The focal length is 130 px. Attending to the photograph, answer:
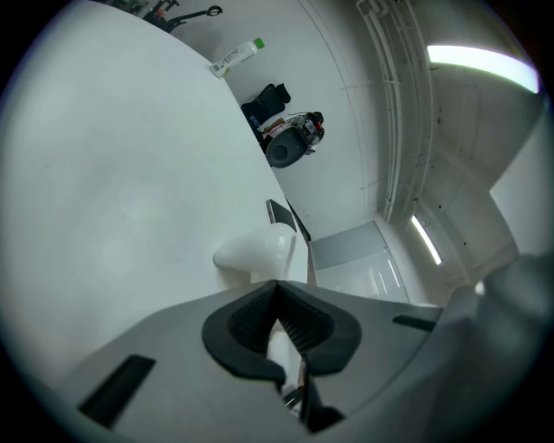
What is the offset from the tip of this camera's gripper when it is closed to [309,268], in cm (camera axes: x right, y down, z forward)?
(97.4, 138.3, 350.2)

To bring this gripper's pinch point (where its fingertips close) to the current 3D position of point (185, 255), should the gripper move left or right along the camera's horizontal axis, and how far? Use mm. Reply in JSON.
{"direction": "left", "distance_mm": 99}

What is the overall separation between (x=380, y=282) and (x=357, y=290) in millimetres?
671

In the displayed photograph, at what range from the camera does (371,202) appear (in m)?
3.542

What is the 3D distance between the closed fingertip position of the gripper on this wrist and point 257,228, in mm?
153

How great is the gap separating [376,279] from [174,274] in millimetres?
4354

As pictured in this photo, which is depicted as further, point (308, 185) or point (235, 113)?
point (308, 185)

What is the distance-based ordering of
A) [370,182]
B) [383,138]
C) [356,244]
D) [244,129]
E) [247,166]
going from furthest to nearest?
[356,244], [370,182], [383,138], [244,129], [247,166]

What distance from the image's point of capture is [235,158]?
0.862 feet

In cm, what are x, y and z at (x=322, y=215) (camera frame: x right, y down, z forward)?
(143.9, -14.6, 389.1)

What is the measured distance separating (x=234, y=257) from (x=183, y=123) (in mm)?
217

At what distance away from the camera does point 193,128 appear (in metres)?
0.168

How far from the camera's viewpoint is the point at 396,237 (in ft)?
10.391

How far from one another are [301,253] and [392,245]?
438.2cm

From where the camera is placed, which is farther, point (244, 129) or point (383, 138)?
point (383, 138)

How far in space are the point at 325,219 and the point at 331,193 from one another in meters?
1.037

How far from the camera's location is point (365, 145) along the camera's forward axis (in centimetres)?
227.8

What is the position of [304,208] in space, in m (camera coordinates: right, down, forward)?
(0.818, -0.311, 3.693)

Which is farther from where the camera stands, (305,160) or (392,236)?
(392,236)

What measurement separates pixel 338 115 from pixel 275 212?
2.707 metres

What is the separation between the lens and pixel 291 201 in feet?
11.378

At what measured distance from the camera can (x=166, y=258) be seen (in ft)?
0.313

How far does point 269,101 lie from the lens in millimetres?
1577

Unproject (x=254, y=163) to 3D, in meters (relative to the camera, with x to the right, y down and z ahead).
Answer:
(-0.060, -0.161, 0.354)

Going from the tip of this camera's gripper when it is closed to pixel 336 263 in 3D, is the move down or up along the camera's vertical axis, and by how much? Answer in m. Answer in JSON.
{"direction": "down", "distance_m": 1.331}

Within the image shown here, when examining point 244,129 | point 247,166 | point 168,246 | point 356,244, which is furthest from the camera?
point 356,244

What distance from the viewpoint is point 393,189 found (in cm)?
253.4
